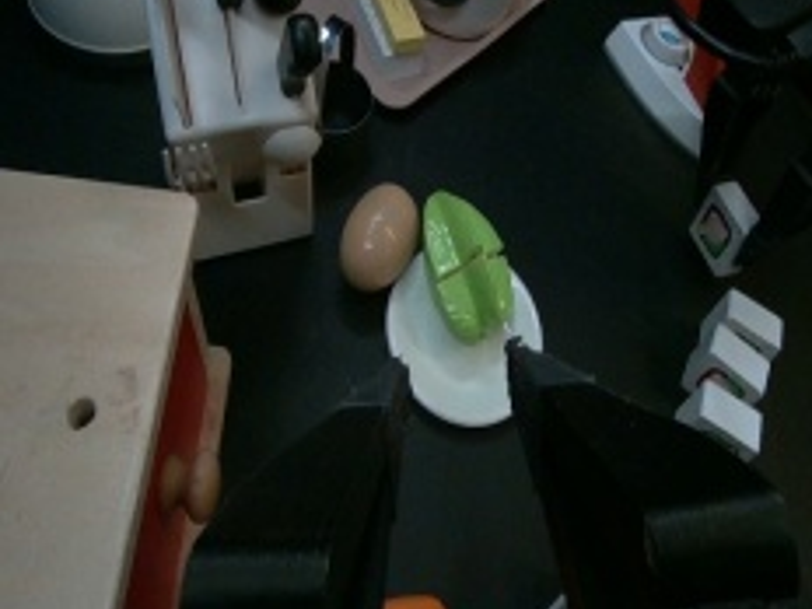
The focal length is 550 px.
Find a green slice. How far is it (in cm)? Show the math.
Location: (467, 278)
Opposite edges: (427, 273), (502, 255)
Apparent size = √((502 − 427)² + (273 − 255)²) = 77 px
Real size ≈ 5.0 cm
Distance = focal length × real size ÷ apparent size = 550 × 5.0 ÷ 77 = 35.7 cm
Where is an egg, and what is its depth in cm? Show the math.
Location: (376, 236)
Opposite edges: (346, 221), (412, 254)
Apparent size = √((412 − 346)² + (254 − 221)²) = 74 px
Real size ≈ 4.6 cm
Distance = focal length × real size ÷ apparent size = 550 × 4.6 ÷ 74 = 34.2 cm
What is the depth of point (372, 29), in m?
0.472
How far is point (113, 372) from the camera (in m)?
0.208
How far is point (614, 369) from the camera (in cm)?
38.9
